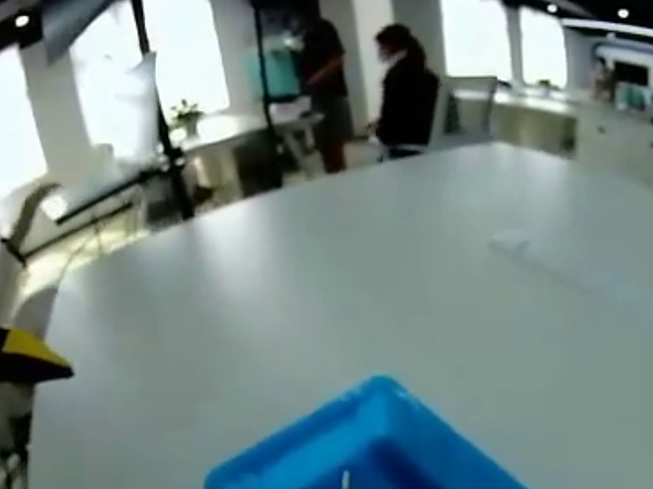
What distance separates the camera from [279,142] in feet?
7.639

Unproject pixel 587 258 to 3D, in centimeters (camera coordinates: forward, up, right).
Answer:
(40.8, -0.3, 33.5)

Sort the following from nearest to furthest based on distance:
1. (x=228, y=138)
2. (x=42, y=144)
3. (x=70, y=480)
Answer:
(x=70, y=480) → (x=228, y=138) → (x=42, y=144)

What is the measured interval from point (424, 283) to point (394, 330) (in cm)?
8.5

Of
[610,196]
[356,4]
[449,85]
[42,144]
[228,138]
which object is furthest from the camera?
[356,4]

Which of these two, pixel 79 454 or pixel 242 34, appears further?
pixel 242 34

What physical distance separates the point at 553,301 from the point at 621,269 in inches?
5.83

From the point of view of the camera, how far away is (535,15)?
4.436 m

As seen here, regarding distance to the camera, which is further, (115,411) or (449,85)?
(449,85)

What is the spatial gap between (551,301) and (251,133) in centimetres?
197.4

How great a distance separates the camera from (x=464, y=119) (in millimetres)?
1567

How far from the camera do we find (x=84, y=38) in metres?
2.952

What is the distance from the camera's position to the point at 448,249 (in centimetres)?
46.2

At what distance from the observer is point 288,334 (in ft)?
1.146

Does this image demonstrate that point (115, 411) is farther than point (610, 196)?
No

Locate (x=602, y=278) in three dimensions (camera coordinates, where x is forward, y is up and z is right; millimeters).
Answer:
(365, -25, 326)

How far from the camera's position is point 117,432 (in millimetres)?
256

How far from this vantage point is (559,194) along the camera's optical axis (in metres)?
0.622

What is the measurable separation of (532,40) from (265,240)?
6.038 metres

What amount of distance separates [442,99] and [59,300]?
59.63 inches

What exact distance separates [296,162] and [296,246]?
1989 millimetres

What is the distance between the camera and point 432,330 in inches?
12.90

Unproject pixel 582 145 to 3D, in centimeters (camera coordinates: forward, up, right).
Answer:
(205.4, 73.8, 165.4)
